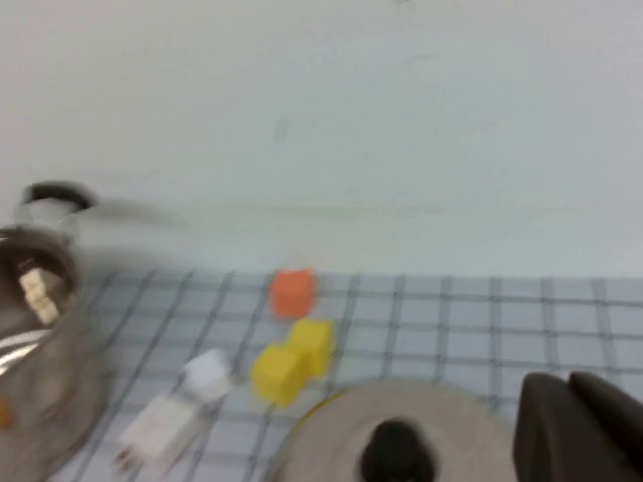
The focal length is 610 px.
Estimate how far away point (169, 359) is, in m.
0.612
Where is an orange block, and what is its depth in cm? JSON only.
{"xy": [292, 291], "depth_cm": 62.1}
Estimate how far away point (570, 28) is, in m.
0.474
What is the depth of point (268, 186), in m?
0.626
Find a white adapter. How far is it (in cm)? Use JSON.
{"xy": [162, 427], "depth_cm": 51.6}
